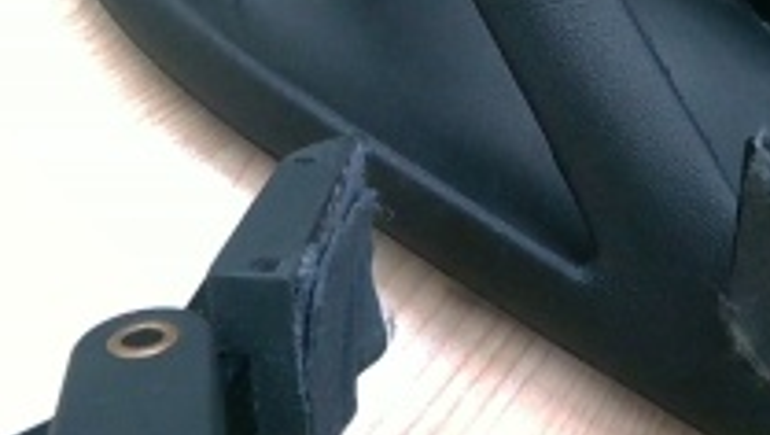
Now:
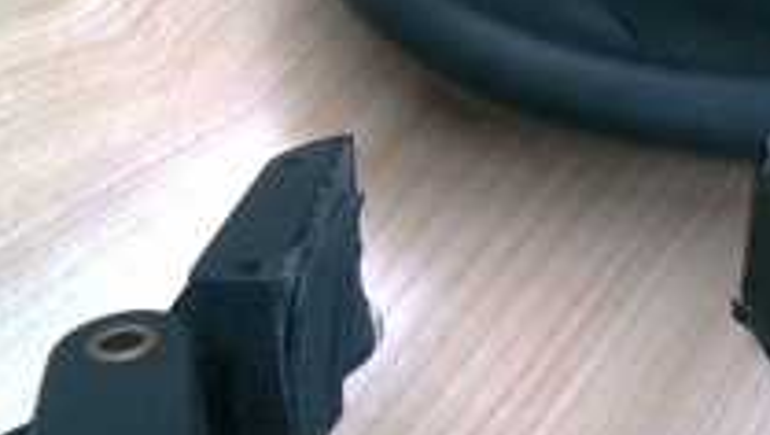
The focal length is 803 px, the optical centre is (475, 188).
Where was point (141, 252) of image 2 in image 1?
[88, 228]
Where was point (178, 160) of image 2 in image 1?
[127, 136]
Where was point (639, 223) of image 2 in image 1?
hidden
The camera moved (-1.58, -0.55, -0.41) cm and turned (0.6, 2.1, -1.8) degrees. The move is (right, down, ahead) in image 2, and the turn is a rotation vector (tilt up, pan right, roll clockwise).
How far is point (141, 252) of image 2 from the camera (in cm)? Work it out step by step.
In image 1: (88, 228)
Lens distortion: small
With the camera's turn undone = (88, 228) rotated by (-0.6, -2.1, 1.8) degrees = (50, 224)
Parallax in x = 50 - 141 = -91 px
Pixels from centre = 50 - 475 = -425 px
Depth = (focal length * move right - pixels from centre * move ahead) / parallax = (803 * (-1.58) - (-425) * (-0.41)) / (-91) = (-1268.74 - 174.25) / (-91) = -1442.99 / (-91) = 15.9 cm
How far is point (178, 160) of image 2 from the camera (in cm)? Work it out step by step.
In image 1: (127, 136)
Lens distortion: small
With the camera's turn undone = (127, 136) rotated by (-0.6, -2.1, 1.8) degrees = (93, 132)
Parallax in x = 93 - 178 = -85 px
Pixels from centre = 93 - 475 = -382 px
Depth = (focal length * move right - pixels from centre * move ahead) / parallax = (803 * (-1.58) - (-382) * (-0.41)) / (-85) = (-1268.74 - 156.62) / (-85) = -1425.36 / (-85) = 16.8 cm
